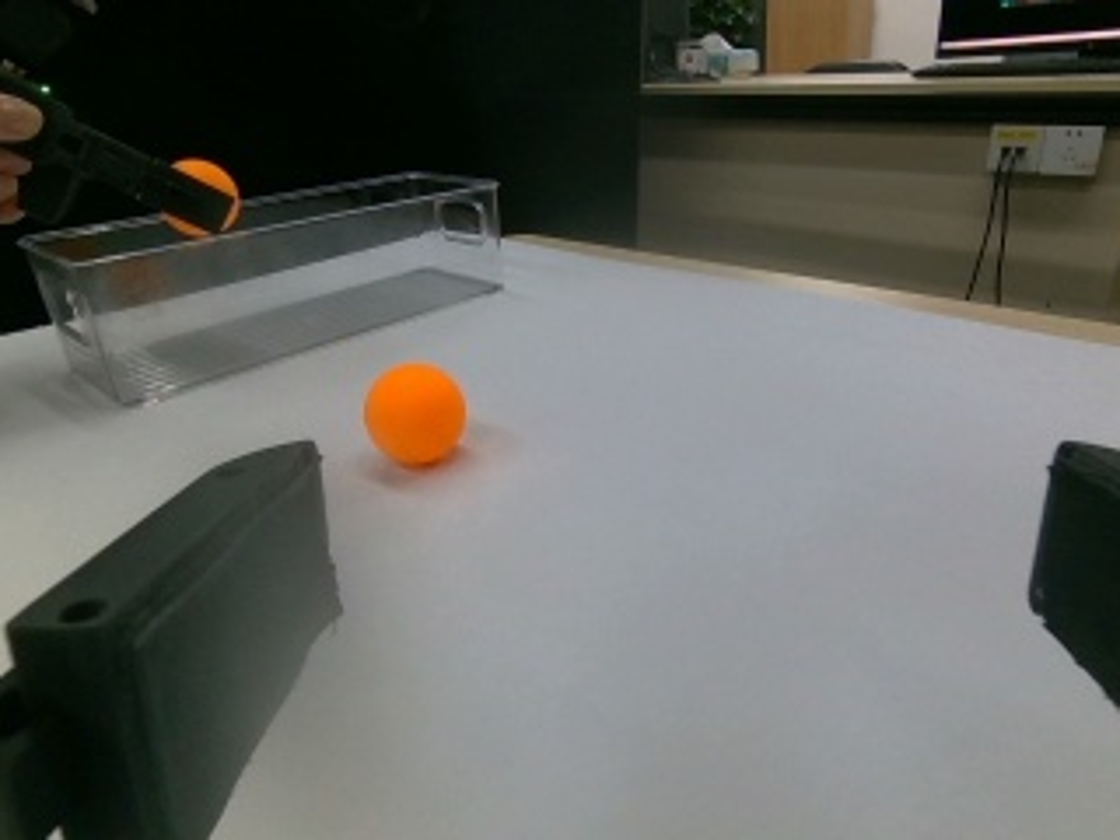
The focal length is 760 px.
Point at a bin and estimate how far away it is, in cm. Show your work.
Pixel: (292, 285)
Edges: (53, 325), (498, 251)
Apparent size = √((498 - 53)² + (325 - 251)²) = 451 px
Actual size ≈ 25.5 cm
Distance from the camera = focal length · actual size / apparent size = 760 · 25.5 / 451 = 43.0 cm
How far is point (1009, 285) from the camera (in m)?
1.462
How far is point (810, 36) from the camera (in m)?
2.224
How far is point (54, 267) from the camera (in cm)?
35.2
